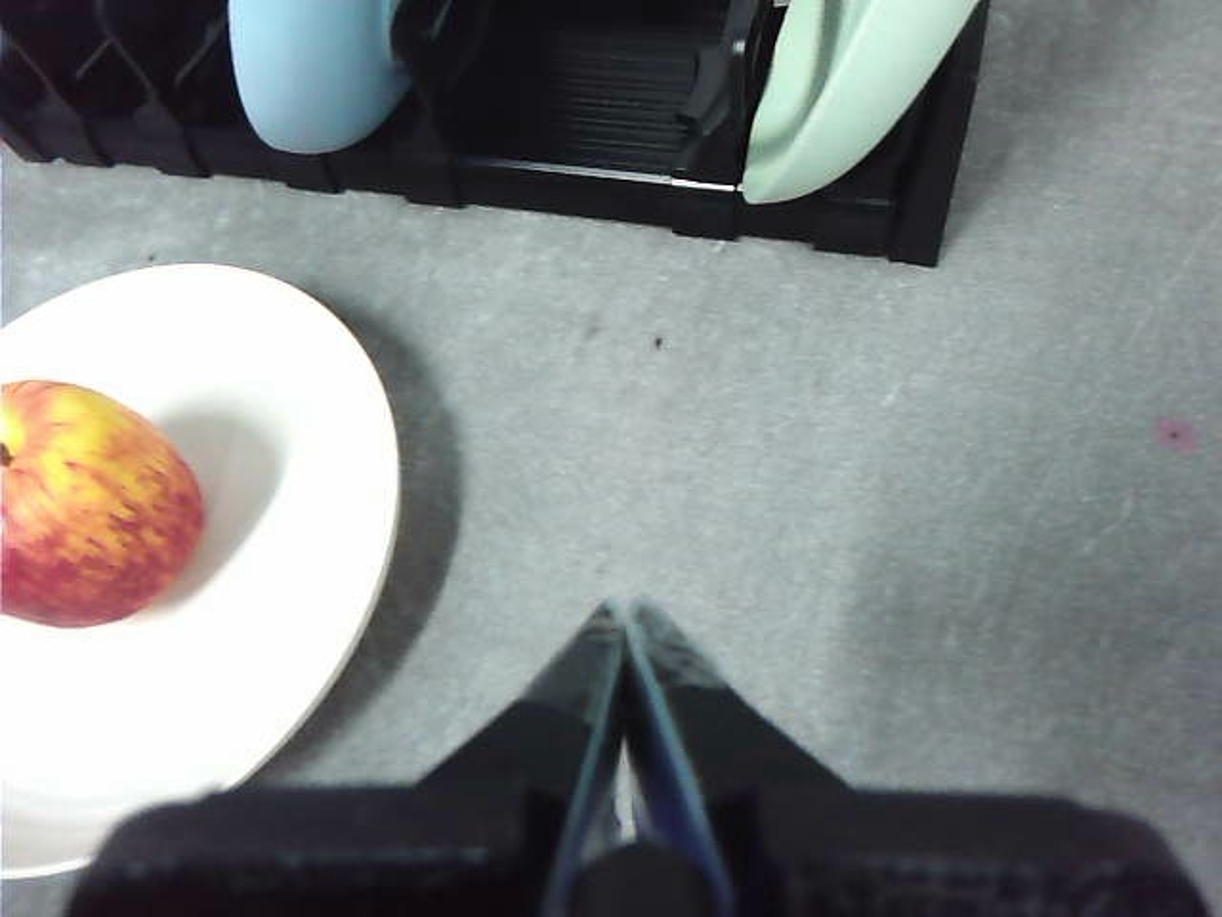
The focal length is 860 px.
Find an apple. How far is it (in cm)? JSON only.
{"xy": [88, 505], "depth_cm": 23.9}
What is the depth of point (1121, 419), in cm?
25.9
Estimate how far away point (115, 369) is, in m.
0.317
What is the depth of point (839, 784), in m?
0.083
